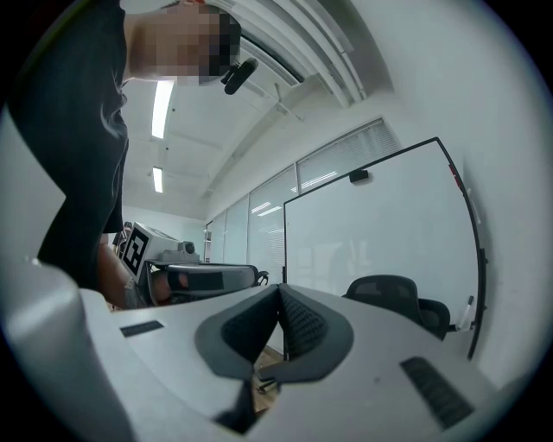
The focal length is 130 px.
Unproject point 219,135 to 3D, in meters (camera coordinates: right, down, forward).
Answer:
(-1.166, -1.716, 2.208)

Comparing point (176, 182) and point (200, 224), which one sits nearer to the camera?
point (176, 182)

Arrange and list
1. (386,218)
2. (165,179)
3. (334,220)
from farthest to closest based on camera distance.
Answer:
(165,179)
(334,220)
(386,218)

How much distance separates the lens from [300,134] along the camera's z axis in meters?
1.547

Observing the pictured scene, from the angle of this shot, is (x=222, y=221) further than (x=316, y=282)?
Yes

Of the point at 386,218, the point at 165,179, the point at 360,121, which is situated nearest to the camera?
the point at 386,218

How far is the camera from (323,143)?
1.242 metres

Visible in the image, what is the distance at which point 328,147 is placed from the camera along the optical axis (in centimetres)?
123.4

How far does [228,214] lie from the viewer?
9.686 ft

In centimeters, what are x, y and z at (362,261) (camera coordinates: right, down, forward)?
(45.1, 21.5, 60.5)

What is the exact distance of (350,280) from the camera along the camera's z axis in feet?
2.087

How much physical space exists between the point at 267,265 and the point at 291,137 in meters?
1.806

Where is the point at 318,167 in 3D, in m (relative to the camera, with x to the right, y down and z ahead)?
(0.442, -0.571, 1.316)

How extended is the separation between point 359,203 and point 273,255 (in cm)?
121.1

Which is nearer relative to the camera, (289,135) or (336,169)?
(336,169)

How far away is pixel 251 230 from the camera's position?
211.3 centimetres

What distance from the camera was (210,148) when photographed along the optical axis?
2509 mm

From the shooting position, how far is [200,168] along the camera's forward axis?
3.090 meters

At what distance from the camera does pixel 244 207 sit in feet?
7.785

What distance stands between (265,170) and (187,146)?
1.991 meters

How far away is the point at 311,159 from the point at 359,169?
833mm

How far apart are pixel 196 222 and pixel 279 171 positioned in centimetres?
385.7

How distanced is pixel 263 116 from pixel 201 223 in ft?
13.001
